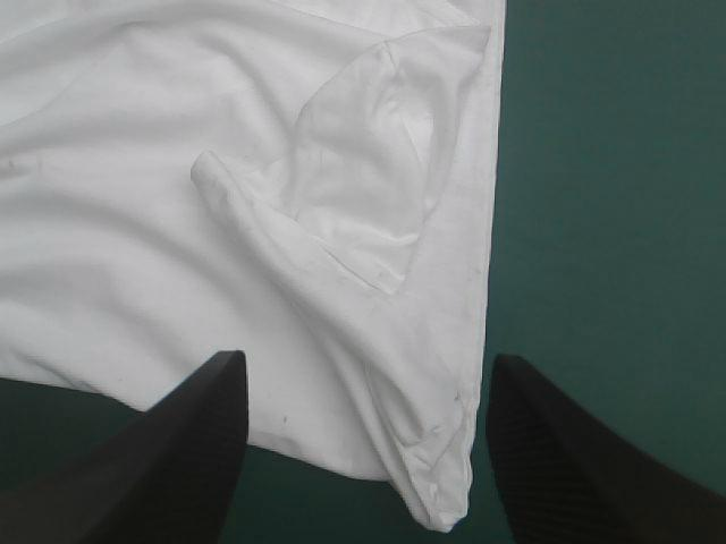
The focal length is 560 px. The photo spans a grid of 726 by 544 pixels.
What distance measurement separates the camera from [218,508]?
4.07 inches

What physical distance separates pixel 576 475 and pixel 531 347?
0.238 m

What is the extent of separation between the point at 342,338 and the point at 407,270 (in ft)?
0.171

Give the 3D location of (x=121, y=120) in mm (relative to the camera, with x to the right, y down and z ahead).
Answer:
(-140, -73, 328)

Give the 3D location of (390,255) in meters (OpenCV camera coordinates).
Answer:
(0.016, 0.006, 0.308)

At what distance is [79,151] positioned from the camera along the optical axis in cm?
32.9

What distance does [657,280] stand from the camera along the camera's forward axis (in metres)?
0.301

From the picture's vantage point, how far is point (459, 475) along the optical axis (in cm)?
30.0

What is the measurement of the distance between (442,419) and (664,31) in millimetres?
243

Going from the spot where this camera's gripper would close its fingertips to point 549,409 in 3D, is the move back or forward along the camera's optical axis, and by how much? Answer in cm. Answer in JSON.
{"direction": "back", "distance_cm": 2.9}

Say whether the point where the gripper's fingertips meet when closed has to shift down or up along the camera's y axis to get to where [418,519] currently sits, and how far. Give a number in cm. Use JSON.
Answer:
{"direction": "down", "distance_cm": 11.3}

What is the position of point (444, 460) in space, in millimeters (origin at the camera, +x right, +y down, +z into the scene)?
(44, 116, 303)

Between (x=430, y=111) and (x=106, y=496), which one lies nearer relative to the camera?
(x=106, y=496)

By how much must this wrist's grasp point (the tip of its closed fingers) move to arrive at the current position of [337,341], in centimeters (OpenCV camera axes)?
(-1.5, 2.1, 18.6)

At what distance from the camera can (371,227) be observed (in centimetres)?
30.9

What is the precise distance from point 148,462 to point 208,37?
0.296m

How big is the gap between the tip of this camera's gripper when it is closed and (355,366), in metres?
0.188

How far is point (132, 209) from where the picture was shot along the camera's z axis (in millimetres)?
325

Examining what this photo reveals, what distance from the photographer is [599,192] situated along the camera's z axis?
306 mm

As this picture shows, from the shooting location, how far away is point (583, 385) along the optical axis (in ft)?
0.991

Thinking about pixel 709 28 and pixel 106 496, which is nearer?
pixel 106 496

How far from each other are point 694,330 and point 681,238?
0.160 ft

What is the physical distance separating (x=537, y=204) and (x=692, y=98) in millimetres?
99

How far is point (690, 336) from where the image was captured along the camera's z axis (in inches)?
11.72

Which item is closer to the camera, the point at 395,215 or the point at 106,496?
the point at 106,496
